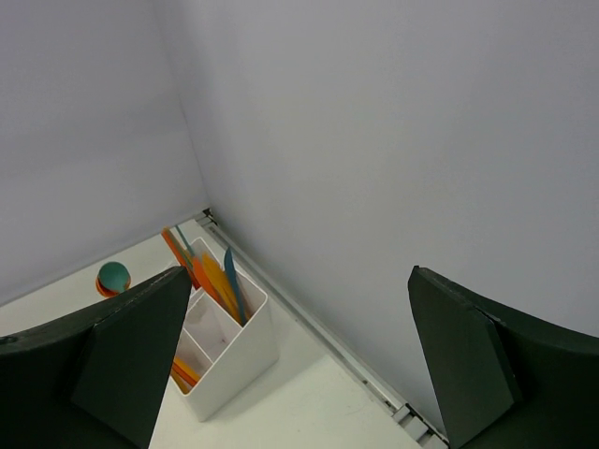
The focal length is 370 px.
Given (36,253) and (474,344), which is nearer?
(474,344)

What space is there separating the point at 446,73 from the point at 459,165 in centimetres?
7.2

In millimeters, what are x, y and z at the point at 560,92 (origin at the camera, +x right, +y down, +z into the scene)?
(159, -79, 220)

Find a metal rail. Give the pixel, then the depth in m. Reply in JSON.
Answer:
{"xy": [318, 327], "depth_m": 0.595}

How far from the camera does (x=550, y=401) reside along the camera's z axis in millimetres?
65

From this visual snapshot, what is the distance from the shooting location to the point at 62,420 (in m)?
0.07

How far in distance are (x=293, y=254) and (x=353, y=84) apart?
1.131ft

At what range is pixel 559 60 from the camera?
0.701ft

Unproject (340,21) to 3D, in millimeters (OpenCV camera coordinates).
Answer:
(40, -185, 336)

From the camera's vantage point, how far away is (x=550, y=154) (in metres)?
0.24

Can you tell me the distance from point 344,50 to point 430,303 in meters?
0.29

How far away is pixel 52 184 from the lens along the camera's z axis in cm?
69.9

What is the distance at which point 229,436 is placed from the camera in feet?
1.54

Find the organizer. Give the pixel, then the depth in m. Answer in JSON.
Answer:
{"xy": [245, 354], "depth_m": 0.483}

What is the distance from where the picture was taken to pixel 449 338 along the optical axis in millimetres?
108

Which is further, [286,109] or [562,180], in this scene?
[286,109]

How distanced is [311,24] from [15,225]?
66.6cm

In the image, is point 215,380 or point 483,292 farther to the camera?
point 215,380

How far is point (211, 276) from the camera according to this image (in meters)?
0.52
